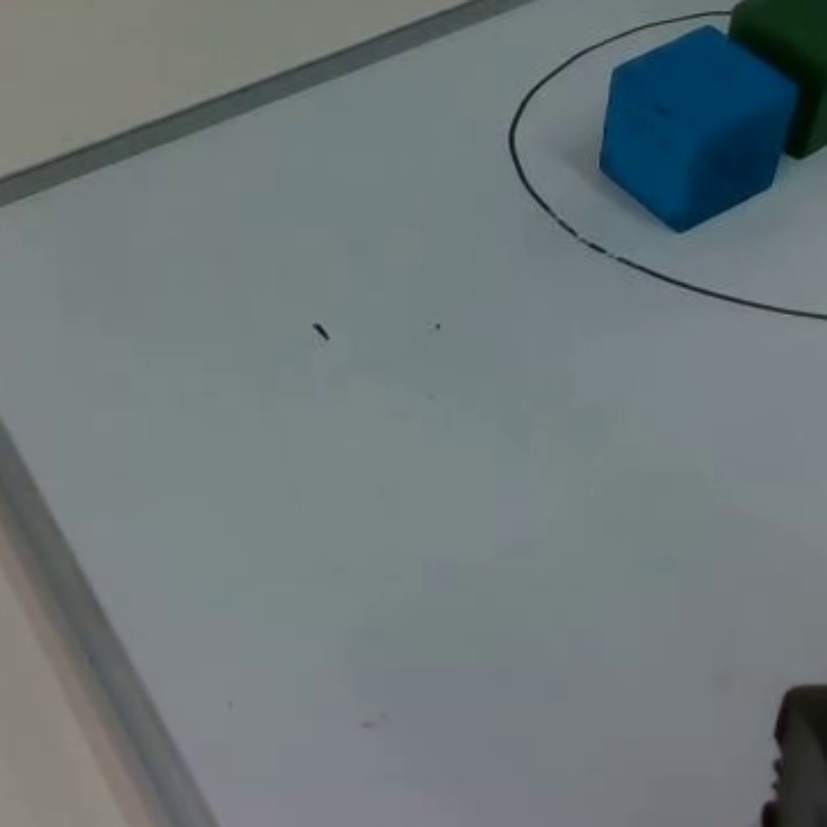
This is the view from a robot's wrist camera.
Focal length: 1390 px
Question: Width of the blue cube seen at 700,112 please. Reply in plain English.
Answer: The blue cube seen at 700,112 has a width of 7.7 cm.

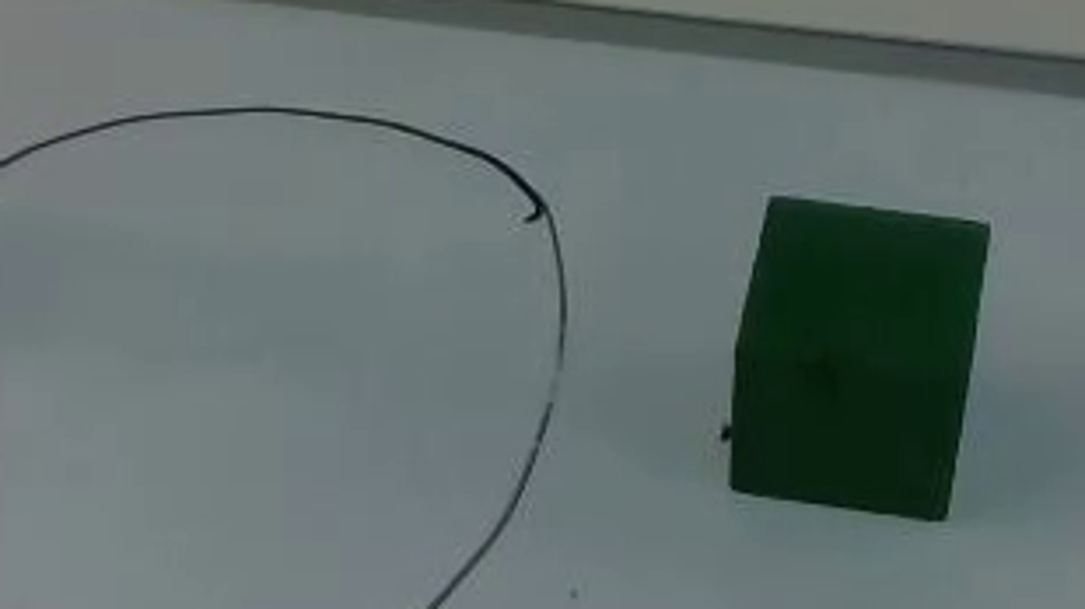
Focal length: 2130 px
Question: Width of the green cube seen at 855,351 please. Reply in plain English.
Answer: The green cube seen at 855,351 has a width of 4.7 cm.

